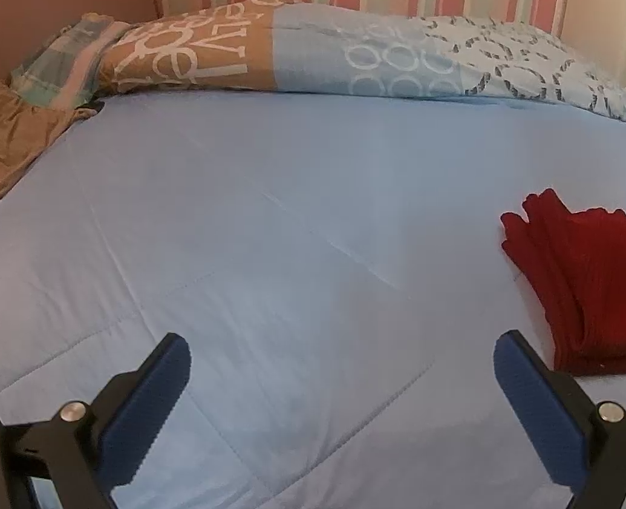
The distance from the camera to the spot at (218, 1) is 1.541 m.
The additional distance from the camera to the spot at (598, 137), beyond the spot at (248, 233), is 0.249 m.
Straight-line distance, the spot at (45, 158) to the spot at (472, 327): 0.909 m.
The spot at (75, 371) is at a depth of 0.331 m.
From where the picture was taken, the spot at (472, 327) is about 0.372 m away.
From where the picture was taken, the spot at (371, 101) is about 0.856 m away.
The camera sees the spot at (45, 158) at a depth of 0.688 m.
